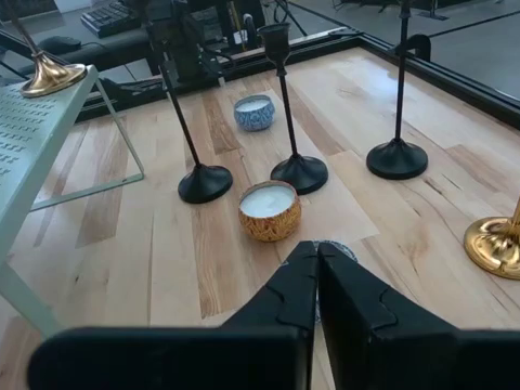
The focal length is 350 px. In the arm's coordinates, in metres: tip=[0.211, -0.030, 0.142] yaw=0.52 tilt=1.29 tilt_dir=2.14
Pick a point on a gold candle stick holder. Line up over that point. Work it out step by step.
Gold candle stick holder: at (57, 76)
Spot straight below the gripper: below the image
Gap right in the image: about -0.234 m
Gap up in the image: about 0.266 m
Image right, in the arm's axes = (cos(yaw), sin(yaw)) = (cos(0.52), sin(0.52)) = (0.868, 0.497)
Image up, in the arm's axes = (-sin(yaw), cos(yaw)) = (-0.497, 0.868)
Move = gap right * image right + gap up * image up = -0.234 * (0.868, 0.497) + 0.266 * (-0.497, 0.868) = (-0.335, 0.115) m
New position = tip + move = (0.211, -0.030) + (-0.335, 0.115) = (-0.124, 0.085) m
Distance to move = sqrt((-0.335)^2 + 0.115^2) = 0.354 m
Lined up before moving (within 0.02 m)? 0.354 >= 0.02, so no
